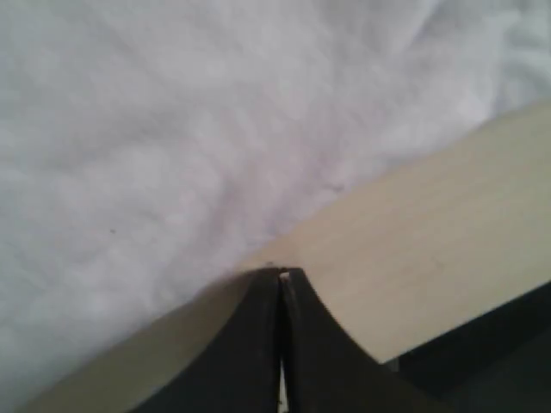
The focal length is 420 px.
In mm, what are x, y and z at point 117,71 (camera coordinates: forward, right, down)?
(85, -31, -23)

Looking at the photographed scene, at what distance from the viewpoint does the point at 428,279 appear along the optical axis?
13.1 centimetres

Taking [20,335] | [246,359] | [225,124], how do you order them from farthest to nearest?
[20,335] > [225,124] > [246,359]

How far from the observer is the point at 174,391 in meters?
0.063

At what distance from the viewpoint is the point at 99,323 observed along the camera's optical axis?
0.122m

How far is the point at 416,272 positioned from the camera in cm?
12.9

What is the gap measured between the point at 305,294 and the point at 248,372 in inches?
1.27

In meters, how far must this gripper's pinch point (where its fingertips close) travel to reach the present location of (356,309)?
0.030

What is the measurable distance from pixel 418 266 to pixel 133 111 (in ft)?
0.300

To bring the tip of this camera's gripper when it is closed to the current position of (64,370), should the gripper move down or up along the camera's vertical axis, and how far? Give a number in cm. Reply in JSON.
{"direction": "down", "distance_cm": 2.4}

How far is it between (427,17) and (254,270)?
0.247ft

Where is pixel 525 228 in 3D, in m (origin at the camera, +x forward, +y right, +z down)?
(0.124, 0.073, 0.012)

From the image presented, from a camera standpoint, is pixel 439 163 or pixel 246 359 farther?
pixel 439 163

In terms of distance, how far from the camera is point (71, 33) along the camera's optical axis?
3.17 inches

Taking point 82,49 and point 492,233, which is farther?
point 492,233

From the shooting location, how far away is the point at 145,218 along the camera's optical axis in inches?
4.12

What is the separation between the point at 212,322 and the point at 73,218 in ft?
0.164

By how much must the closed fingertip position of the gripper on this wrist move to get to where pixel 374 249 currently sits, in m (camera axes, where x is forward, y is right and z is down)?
(0.002, 0.027, -0.014)

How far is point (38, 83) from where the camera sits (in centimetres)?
8.5

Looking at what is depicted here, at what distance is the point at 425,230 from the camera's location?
0.120 m

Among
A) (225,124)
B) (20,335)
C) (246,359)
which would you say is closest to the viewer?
(246,359)

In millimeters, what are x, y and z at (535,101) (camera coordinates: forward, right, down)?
(101, 61, -20)

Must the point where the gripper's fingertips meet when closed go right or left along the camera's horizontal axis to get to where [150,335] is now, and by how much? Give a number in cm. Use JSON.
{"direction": "left", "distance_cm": 3.8}

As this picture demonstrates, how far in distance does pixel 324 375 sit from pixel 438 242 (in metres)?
0.069

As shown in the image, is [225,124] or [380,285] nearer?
[225,124]

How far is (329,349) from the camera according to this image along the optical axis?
0.077 meters
